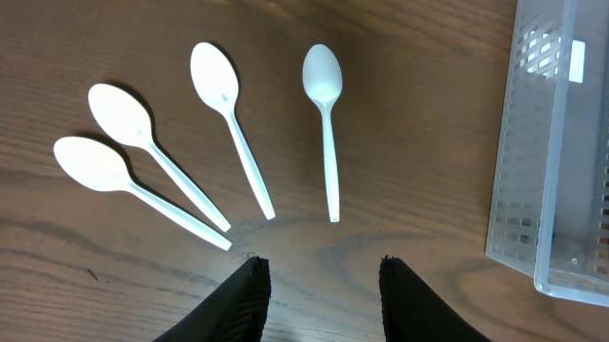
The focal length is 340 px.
- Would rotating the camera to the left push the white handle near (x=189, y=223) further from the centre of view?
= no
- Suppose a grasp at the current spot misses the white handle. Seen from the camera, which side of the empty grasp is the white handle on, right or left?
= left
